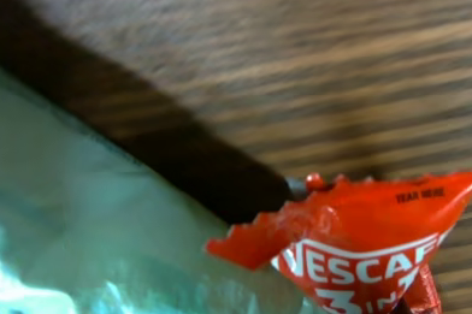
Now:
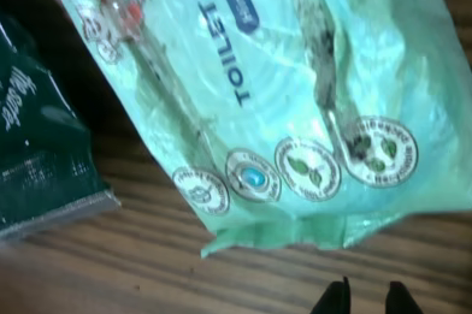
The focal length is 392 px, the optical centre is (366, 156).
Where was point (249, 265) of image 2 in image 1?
out of view
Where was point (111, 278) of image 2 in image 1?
out of view
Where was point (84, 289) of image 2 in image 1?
out of view
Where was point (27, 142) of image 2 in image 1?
out of view
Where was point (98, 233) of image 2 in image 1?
out of view
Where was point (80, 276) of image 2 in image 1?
out of view
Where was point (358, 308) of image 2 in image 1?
out of view
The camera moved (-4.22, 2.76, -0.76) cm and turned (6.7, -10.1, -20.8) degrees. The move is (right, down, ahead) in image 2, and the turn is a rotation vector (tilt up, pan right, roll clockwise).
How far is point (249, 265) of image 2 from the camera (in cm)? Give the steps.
Match in image 1: out of view, so can't triangulate
Depth by eye ≈ 14.0 cm
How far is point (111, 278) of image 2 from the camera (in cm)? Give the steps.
Match in image 1: out of view, so can't triangulate
Depth by eye ≈ 17.3 cm
